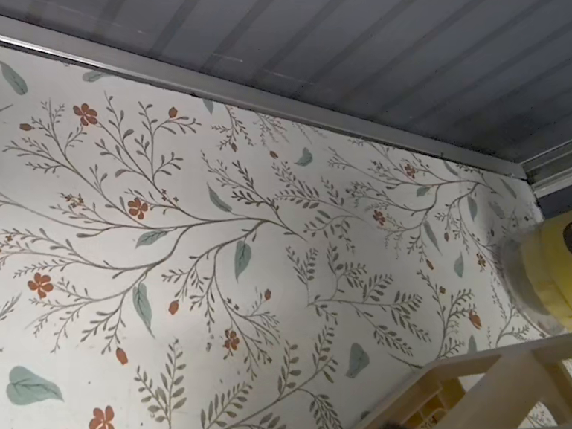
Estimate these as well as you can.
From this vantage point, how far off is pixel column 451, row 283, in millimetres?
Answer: about 554 mm
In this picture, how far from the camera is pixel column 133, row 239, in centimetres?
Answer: about 32.8 cm
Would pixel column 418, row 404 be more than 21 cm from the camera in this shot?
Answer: yes
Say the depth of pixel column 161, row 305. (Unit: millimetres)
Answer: about 327 mm
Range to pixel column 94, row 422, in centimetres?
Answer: about 27.1 cm
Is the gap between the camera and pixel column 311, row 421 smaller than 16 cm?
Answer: no
